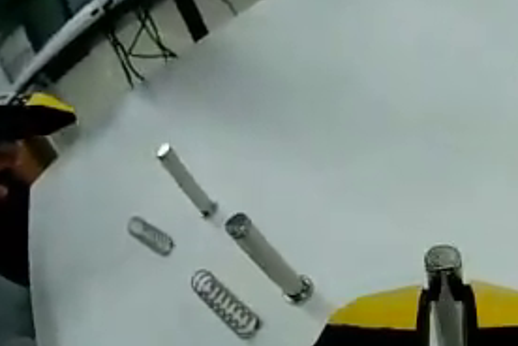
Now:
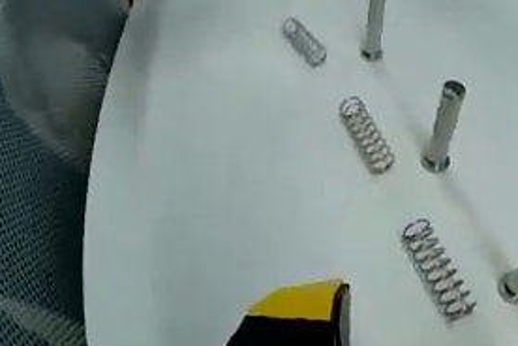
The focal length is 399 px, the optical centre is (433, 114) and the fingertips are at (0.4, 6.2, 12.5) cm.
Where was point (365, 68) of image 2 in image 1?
[208, 230]
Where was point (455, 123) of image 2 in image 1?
[273, 250]
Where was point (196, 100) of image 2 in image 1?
[97, 344]
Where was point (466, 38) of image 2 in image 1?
[303, 130]
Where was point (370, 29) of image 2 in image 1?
[188, 191]
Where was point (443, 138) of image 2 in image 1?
[276, 269]
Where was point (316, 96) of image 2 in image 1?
[178, 286]
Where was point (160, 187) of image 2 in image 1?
out of view
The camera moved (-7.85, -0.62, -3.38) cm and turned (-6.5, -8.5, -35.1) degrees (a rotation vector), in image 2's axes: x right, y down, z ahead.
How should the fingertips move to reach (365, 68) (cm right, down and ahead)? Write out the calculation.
In image 1: (208, 230)
Lens distortion: too large to triangulate
Estimated depth ≈ 29.1 cm
Right of the camera = (x - centre x) · depth / focal length = (365 - 433) · 29.1 / 399 = -5.0 cm
Down from the camera = (y - centre y) · depth / focal length = (68 - 114) · 29.1 / 399 = -3.4 cm
Offset = (right, down, depth) - fingertips = (-5.0, -3.4, 29.1) - (0.4, 6.2, 12.5) = (-5.4, -9.6, 16.6) cm
Is that point where the fingertips would close? no
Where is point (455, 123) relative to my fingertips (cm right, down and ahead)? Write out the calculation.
In image 1: (273, 250)
Lens distortion: too large to triangulate
Estimated depth ≈ 20.7 cm
Right of the camera = (x - centre x) · depth / focal length = (455 - 433) · 20.7 / 399 = 1.1 cm
Down from the camera = (y - centre y) · depth / focal length = (123 - 114) · 20.7 / 399 = 0.5 cm
Offset = (right, down, depth) - fingertips = (1.1, 0.5, 20.7) - (0.4, 6.2, 12.5) = (0.7, -5.7, 8.2) cm
Is that point where the fingertips would close? no
